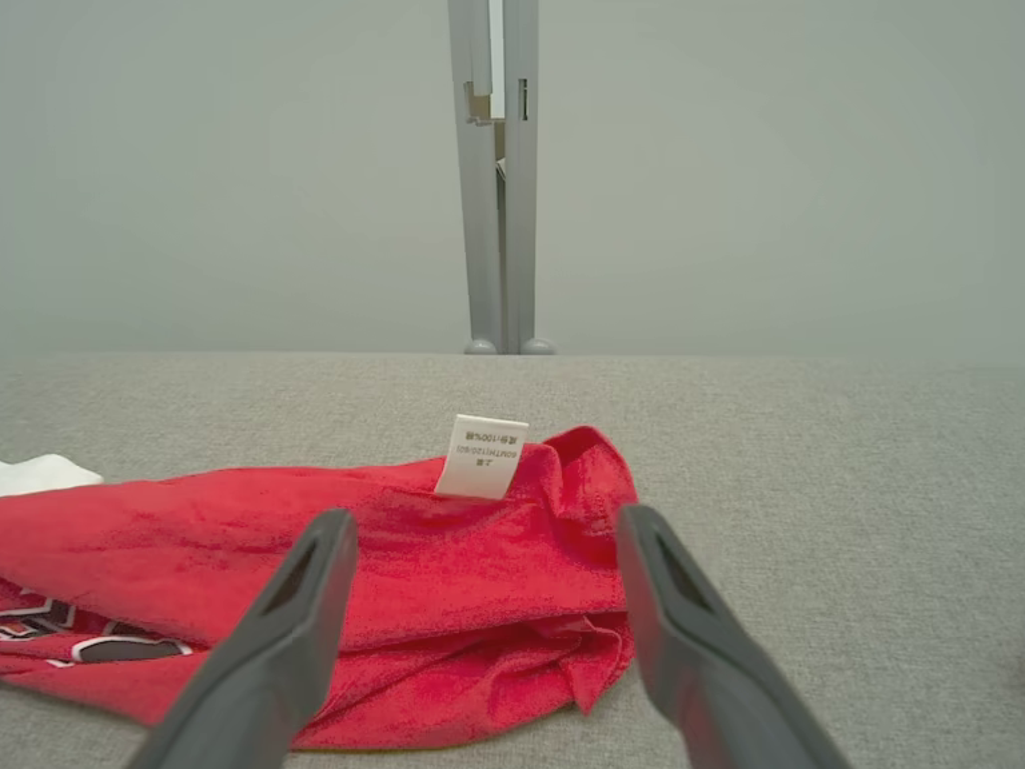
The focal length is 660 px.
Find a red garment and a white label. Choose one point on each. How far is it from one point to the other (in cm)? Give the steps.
Red garment: at (74, 592), depth ≈ 23.2 cm
White label: at (483, 454), depth ≈ 22.3 cm
Gap across the image ≈ 15.3 cm
Depth gap = 23.2 - 22.3 = 0.9 cm
Distance = √(gap across the image² + depth gap²) = √(15.3² + 0.9²) = 15.3 cm
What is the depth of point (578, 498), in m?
0.224
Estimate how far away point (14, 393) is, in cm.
45.6
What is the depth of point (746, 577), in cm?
27.4
